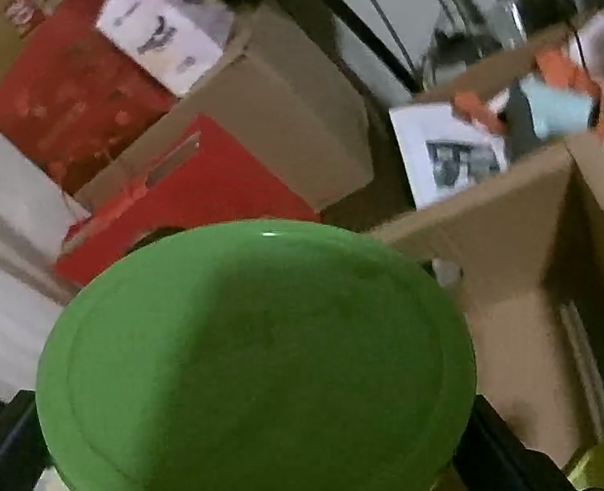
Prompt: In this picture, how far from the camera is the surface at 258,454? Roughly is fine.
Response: approx. 9 centimetres

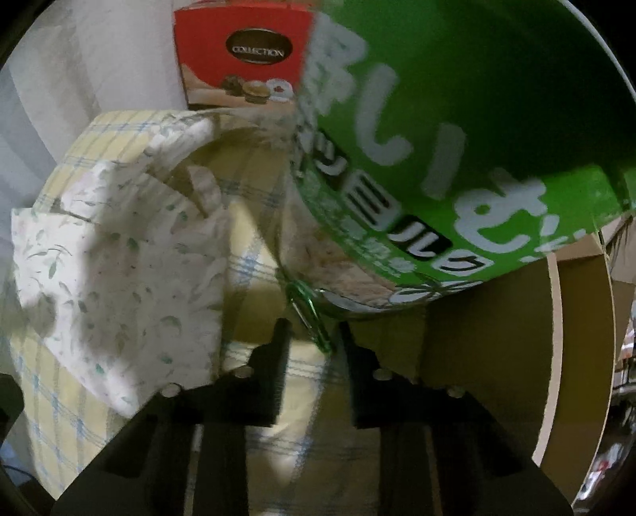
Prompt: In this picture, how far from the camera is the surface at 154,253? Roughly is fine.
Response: approx. 11 centimetres

